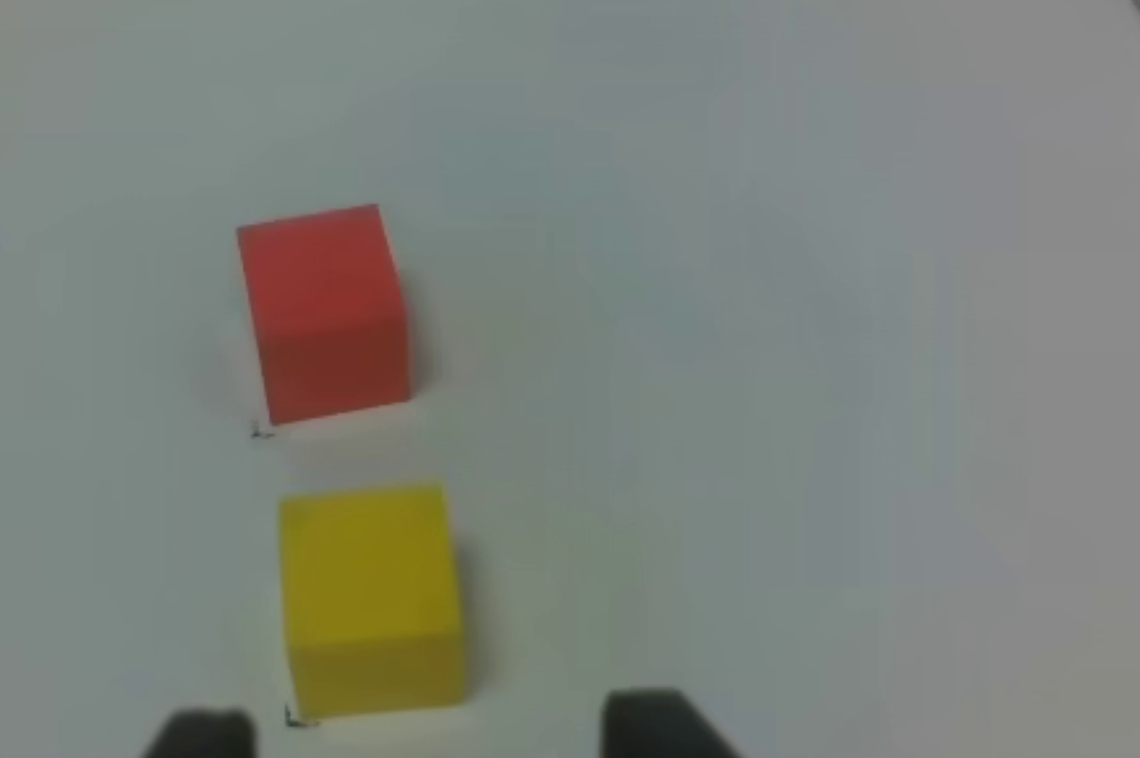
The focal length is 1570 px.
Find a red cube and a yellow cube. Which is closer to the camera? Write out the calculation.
Red cube: pixel (322, 307), depth ~ 41.3 cm
Yellow cube: pixel (372, 599), depth ~ 35.9 cm
Depths: 35.9 < 41.3
Closer: yellow cube
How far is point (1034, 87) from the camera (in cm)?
49.6
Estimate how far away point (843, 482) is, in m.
0.412
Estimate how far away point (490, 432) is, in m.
0.433
